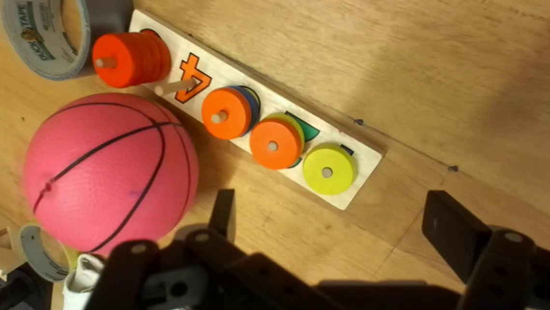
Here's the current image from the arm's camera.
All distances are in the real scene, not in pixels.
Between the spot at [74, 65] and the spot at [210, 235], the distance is 0.215 metres.
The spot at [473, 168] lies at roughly 0.234 metres from the camera.
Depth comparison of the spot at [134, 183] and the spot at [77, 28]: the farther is the spot at [77, 28].
